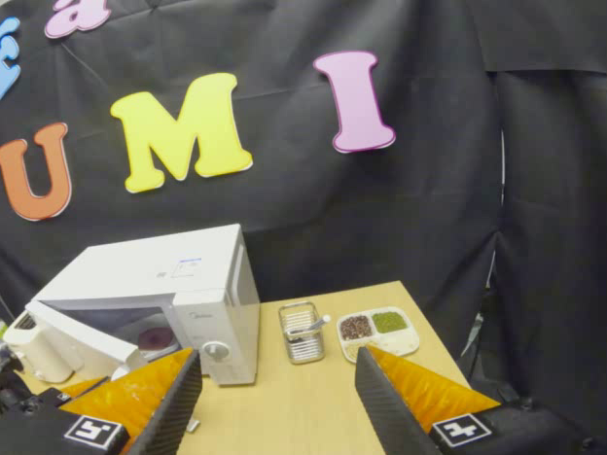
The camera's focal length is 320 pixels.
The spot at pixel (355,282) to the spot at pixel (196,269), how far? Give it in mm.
The distance of the spot at pixel (355,282) from the spot at pixel (196,269) is about 548 millimetres.

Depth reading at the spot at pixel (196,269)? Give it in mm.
In this image, the depth of the spot at pixel (196,269) is roughly 511 millimetres.

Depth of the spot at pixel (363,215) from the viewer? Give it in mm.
The distance between the lens and the spot at pixel (363,215) is 859 millimetres.

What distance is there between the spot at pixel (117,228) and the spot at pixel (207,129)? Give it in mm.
Measured point to point, the spot at pixel (117,228) and the spot at pixel (207,129) are 419 millimetres apart.

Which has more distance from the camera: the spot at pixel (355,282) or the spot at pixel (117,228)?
Out of the spot at pixel (117,228) and the spot at pixel (355,282), the one further from the camera is the spot at pixel (355,282).

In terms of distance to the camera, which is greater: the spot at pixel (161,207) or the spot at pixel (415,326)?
Of the spot at pixel (161,207) and the spot at pixel (415,326), the one farther from the camera is the spot at pixel (161,207).

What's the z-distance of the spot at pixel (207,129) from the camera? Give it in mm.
Along the camera's viewing axis, the spot at pixel (207,129) is 759 millimetres out.

